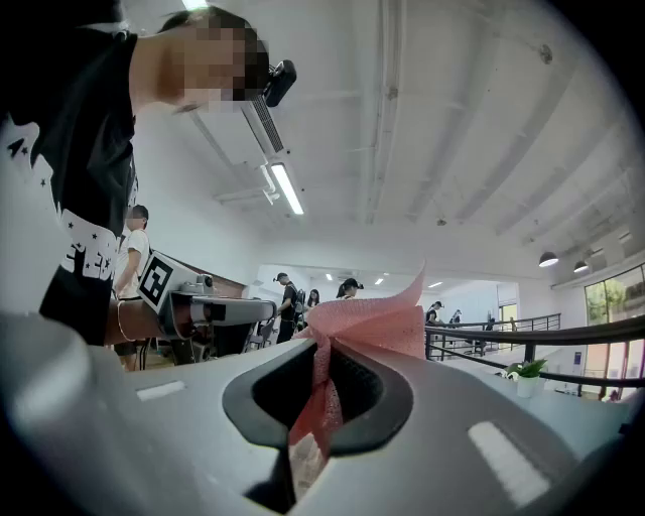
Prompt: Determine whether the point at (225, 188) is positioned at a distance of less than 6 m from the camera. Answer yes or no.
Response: Yes.

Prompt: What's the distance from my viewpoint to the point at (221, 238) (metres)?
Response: 2.95 m.

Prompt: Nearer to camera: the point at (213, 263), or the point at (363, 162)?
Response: The point at (363, 162).

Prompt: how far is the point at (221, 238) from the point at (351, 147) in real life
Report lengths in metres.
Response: 3.10 m.

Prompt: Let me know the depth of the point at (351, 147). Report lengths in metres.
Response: 2.14 m.

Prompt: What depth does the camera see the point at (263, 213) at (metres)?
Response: 3.72 m.

